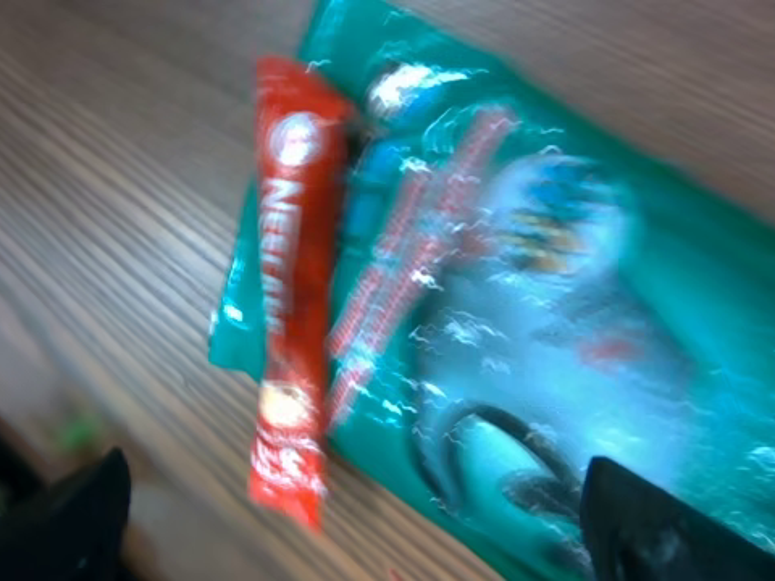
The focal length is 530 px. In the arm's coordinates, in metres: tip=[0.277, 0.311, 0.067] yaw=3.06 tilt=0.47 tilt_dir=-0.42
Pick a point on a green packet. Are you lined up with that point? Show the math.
Green packet: at (627, 330)
Spot straight below the gripper: (453, 355)
Offset right in the picture: about 0.043 m
Offset up in the picture: about 0.016 m
Picture right, in the arm's axes = (cos(yaw), sin(yaw)) = (cos(3.06), sin(3.06)) = (-0.997, 0.082)
Picture up, in the arm's axes = (-sin(yaw), cos(yaw)) = (-0.082, -0.997)
Move = offset right * picture right + offset up * picture up = 0.043 * (-0.997, 0.082) + 0.016 * (-0.082, -0.997) = (-0.044, -0.012) m
Target = tip + move = (0.277, 0.311) + (-0.044, -0.012) = (0.233, 0.299) m
Distance to move = sqrt((-0.044)^2 + (-0.012)^2) = 0.046 m
Lined up (within 0.02 m)? 0.046 >= 0.02, so no
